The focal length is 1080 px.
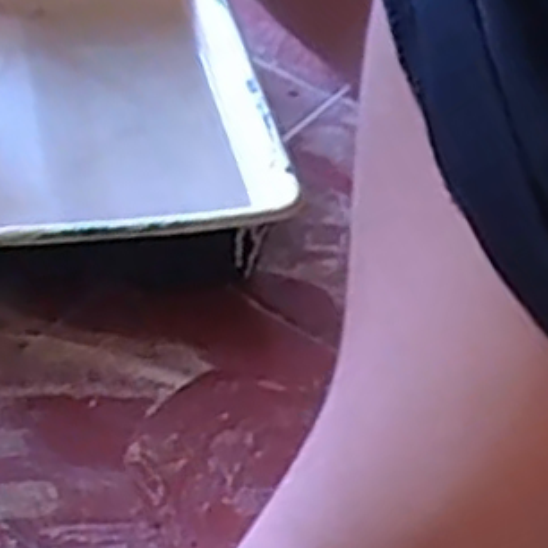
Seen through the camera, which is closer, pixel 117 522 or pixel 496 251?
pixel 496 251

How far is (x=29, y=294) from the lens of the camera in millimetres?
592

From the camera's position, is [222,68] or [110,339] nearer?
[110,339]

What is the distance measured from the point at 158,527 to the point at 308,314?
16.7 centimetres

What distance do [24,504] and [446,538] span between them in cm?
34.3

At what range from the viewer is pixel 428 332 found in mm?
202

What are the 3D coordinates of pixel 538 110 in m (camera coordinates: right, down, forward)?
(0.040, -0.025, 0.174)

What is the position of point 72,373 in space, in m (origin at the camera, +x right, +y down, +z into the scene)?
(-0.108, 0.053, 0.574)

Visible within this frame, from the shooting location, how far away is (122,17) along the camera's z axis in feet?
2.508

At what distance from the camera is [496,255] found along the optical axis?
184 millimetres

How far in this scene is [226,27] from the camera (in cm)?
74.7

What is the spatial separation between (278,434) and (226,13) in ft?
1.032

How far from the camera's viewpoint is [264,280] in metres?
0.632

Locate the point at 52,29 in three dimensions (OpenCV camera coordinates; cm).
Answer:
(-15.0, -16.4, 74.5)

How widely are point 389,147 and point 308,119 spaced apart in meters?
0.554

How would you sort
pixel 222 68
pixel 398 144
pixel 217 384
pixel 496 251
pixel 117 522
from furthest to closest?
1. pixel 222 68
2. pixel 217 384
3. pixel 117 522
4. pixel 398 144
5. pixel 496 251

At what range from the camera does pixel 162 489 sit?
0.526 m

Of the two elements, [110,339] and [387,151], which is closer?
[387,151]

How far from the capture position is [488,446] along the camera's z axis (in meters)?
0.199

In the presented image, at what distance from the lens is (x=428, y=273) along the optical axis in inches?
7.85

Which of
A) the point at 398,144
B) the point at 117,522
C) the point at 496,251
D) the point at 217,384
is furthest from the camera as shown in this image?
the point at 217,384

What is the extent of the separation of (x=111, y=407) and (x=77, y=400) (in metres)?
0.019

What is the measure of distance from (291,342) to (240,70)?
0.240m
